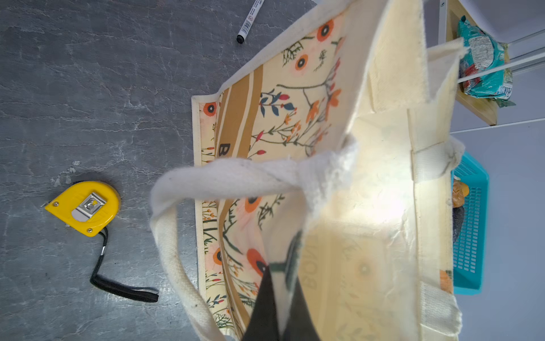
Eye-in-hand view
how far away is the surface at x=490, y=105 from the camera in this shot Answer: 46.8 centimeters
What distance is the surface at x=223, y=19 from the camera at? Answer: 34.0 centimeters
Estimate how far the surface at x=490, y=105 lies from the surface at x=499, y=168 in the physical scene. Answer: 26.5 centimeters
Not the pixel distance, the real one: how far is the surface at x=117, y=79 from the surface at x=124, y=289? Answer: 27.3 centimeters
